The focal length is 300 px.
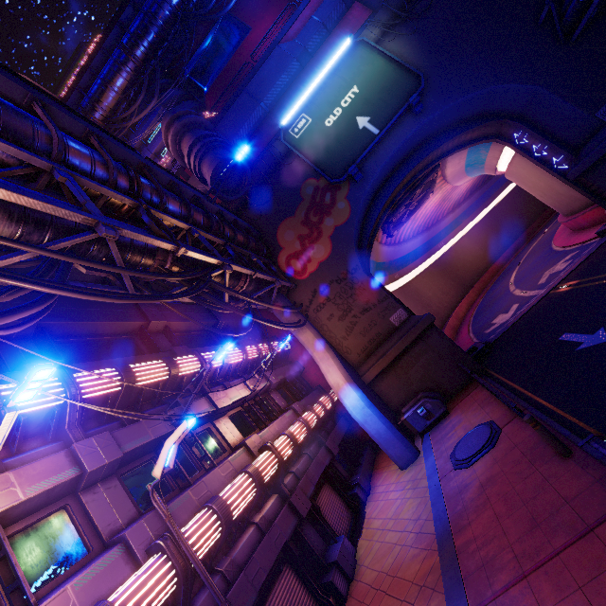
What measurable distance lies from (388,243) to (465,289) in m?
17.5

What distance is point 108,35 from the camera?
32094mm

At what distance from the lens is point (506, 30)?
54.7 feet

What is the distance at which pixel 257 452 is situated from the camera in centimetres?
1100

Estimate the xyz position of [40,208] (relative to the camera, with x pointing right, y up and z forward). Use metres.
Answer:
(-5.03, 1.80, 5.80)

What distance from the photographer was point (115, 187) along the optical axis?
9359mm

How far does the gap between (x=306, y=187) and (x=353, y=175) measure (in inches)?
127

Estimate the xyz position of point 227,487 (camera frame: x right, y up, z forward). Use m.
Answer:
(-2.15, -5.26, 8.65)

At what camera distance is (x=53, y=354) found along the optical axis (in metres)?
9.00

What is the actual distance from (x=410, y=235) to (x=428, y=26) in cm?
2310

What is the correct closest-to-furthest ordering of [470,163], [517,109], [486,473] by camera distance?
[486,473] < [517,109] < [470,163]

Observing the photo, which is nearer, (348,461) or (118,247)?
(118,247)

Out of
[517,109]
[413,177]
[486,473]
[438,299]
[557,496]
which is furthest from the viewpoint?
[438,299]

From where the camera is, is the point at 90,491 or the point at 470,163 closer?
the point at 90,491

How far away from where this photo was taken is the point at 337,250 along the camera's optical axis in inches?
746

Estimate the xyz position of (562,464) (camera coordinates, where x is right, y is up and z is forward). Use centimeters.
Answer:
(576, -358, 671)

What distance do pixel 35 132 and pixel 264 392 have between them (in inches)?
516

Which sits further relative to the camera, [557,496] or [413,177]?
[413,177]

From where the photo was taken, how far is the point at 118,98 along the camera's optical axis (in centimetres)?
3422

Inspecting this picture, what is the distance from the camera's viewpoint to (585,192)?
19.0m

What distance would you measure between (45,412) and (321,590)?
919cm

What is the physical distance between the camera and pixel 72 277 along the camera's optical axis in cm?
1205

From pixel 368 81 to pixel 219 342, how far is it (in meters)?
17.8
